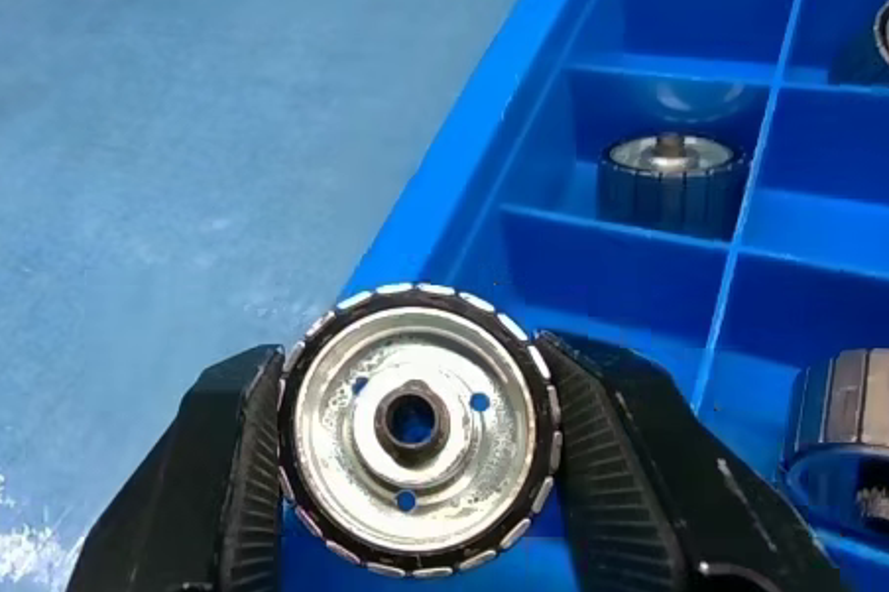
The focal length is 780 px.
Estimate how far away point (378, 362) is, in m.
0.101
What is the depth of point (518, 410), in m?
0.096
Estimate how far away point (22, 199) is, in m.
0.288
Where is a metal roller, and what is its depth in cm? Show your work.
Location: (876, 435)
Edge pixels: (874, 349), (874, 535)
Size in pixels = 535 - 349 = 186 px
Physical size ≈ 3.3 cm
Depth = focal length * physical size / size in pixels = 780 * 3.3 / 186 = 13.8 cm
